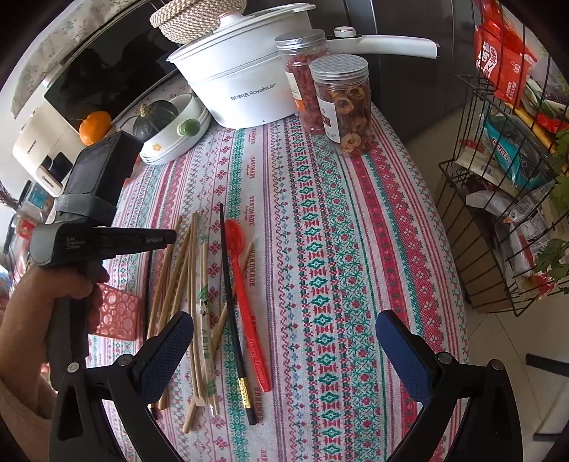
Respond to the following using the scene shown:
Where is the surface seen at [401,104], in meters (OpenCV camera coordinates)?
(0.298, -0.377, 0.416)

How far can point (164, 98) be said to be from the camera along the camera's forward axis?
42.1cm

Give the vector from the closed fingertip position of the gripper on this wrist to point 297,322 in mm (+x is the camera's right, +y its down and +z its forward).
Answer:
(9, 29, 62)

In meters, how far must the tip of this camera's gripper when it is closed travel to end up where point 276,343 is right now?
0.077

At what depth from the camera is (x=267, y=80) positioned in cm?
22.4

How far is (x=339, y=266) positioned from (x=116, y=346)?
0.343 meters

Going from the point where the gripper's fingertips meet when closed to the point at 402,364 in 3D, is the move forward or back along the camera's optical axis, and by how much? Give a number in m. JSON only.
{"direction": "back", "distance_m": 0.053}

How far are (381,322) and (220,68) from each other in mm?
314

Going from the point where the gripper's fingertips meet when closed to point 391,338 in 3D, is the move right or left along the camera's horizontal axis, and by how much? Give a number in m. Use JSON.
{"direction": "right", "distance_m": 0.048}

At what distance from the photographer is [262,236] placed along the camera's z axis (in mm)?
238

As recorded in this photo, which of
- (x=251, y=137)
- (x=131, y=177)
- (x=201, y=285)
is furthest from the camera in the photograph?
(x=131, y=177)

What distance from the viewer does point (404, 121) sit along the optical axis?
1.565 ft

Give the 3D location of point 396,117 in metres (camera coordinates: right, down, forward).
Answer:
(0.291, -0.349, 0.448)

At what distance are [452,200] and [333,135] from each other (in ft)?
0.900

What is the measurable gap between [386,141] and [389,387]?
277 millimetres

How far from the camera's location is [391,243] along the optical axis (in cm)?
19.0

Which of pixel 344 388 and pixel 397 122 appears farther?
pixel 397 122

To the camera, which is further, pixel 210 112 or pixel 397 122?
pixel 397 122

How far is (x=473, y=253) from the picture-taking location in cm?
29.3

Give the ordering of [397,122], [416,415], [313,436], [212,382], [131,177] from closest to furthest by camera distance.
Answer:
[416,415] < [313,436] < [212,382] < [131,177] < [397,122]

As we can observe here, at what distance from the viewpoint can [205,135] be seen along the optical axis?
0.357 meters

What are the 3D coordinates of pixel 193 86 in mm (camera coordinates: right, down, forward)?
(-143, -254, 247)

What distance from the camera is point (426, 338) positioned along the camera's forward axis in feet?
0.473

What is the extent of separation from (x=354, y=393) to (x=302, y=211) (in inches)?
7.41

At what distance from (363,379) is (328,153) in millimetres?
254

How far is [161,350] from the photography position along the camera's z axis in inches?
2.85

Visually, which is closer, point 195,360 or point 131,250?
point 131,250
